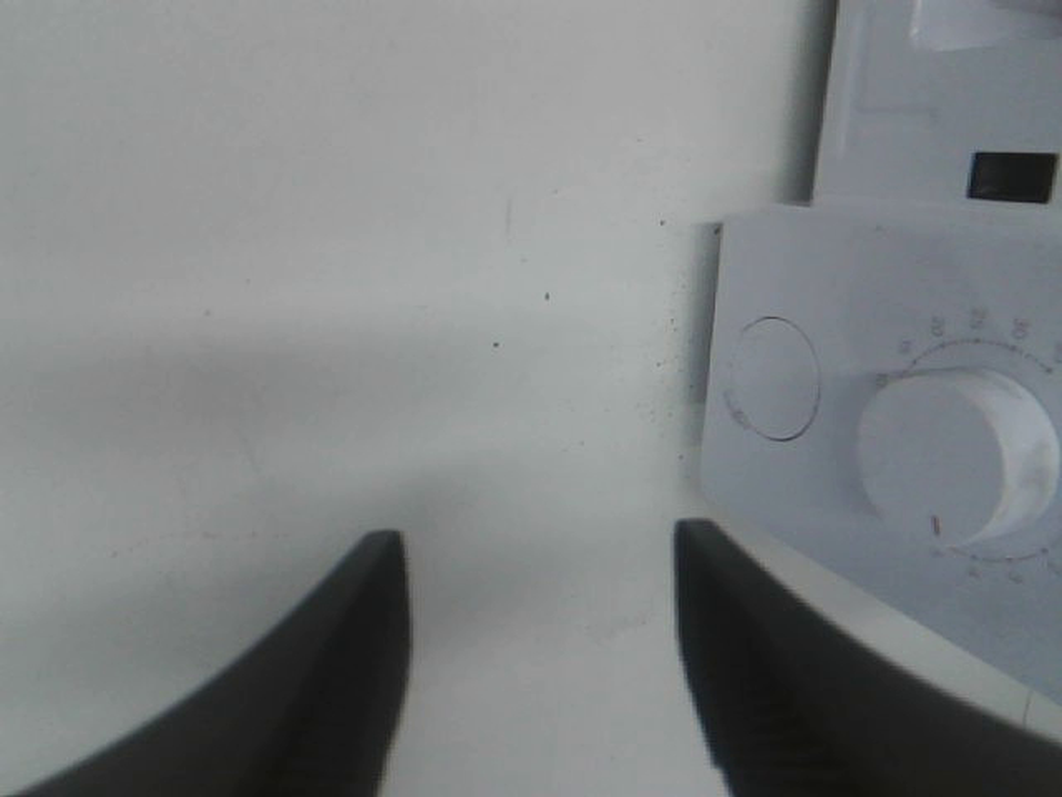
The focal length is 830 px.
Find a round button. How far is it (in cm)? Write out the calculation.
Position in the image: (775, 376)
Edges: (771, 317), (771, 439)
Size in the image = 439 - 317 = 122 px
Actual size ≈ 3.4 cm
Distance = focal length × actual size / size in the image = 830 × 3.4 / 122 = 23.1 cm
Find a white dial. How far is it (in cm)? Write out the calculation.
Position in the image: (961, 464)
Edges: (938, 370), (978, 538)
Size in the image = √((978 - 938)² + (538 - 370)²) = 173 px
Actual size ≈ 3.6 cm
Distance = focal length × actual size / size in the image = 830 × 3.6 / 173 = 17.3 cm
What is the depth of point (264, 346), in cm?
21.4
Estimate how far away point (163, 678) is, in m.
0.23
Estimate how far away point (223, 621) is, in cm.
22.5
